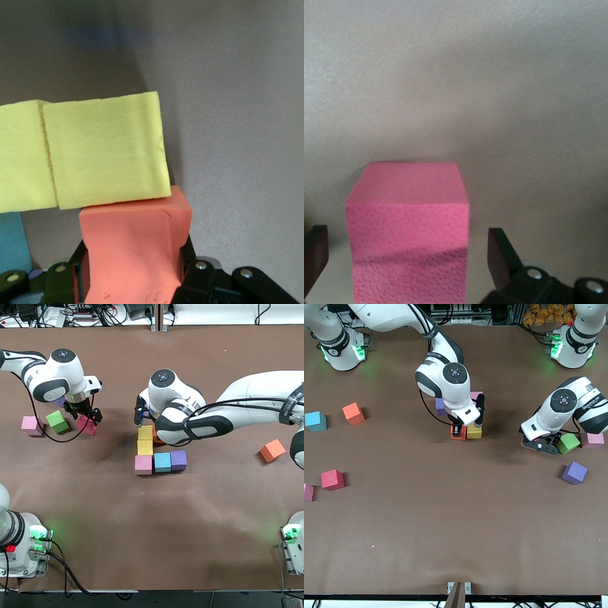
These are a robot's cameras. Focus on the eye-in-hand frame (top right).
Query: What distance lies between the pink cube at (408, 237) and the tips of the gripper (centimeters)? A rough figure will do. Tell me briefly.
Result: Straight-line range from the fingertips to the pink cube at (408, 237): 4 centimeters.
